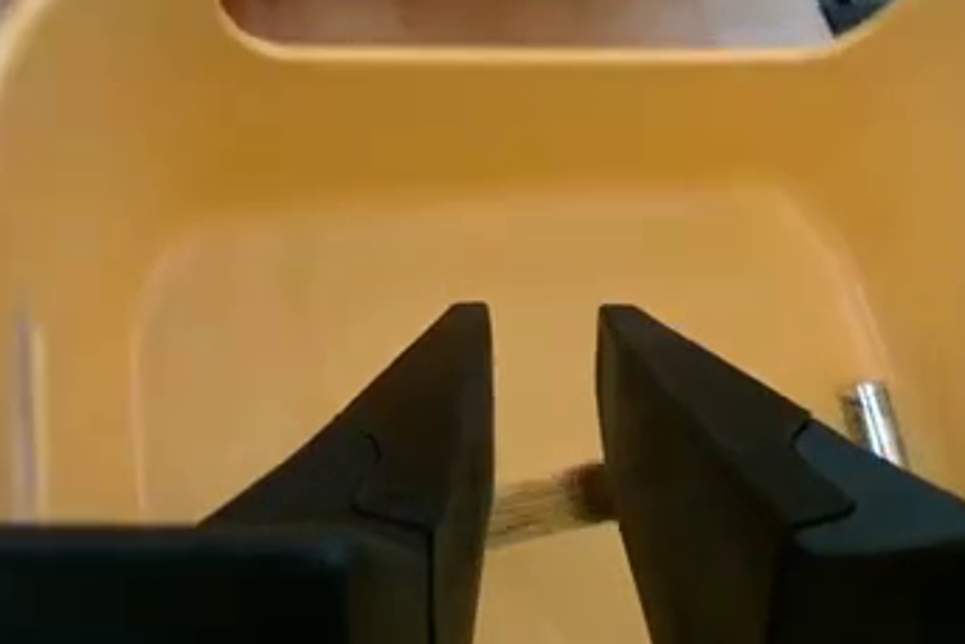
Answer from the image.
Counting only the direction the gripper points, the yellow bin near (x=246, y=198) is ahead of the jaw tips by 8.4 centimetres.
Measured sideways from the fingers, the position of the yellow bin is 5.7 centimetres to the left.
